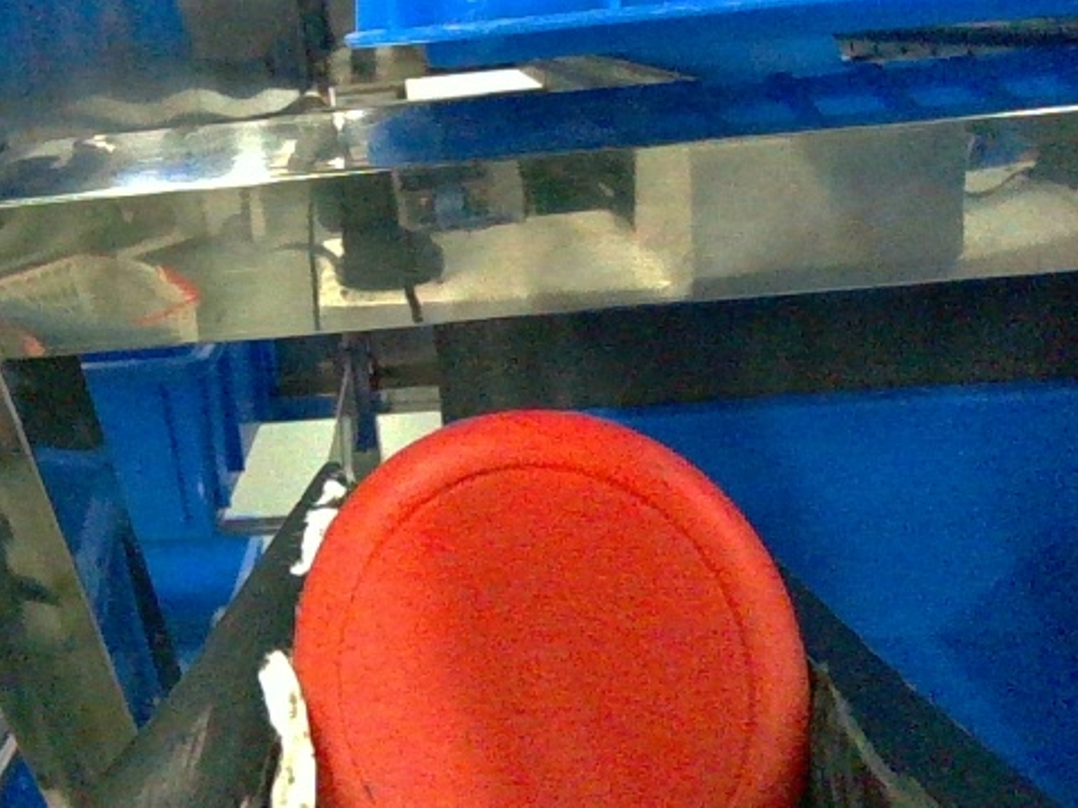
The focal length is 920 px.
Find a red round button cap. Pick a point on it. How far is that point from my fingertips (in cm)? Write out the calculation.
Where the fingertips would meet: at (494, 501), depth ≈ 10.0 cm
Red round button cap: at (543, 617), depth ≈ 6.9 cm
Ahead = object depth - fingertip depth = 6.9 - 10.0 = -3.1 cm
Right of the fingertips ≈ 0.1 cm
Down from the fingertips ≈ 0.2 cm
Straight-line distance = √(ahead² + right² + down²) = √((-3.1)² + 0.1² + 0.2²) = 3.1 cm
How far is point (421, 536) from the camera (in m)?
0.070
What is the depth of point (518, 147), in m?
0.175
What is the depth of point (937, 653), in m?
0.542
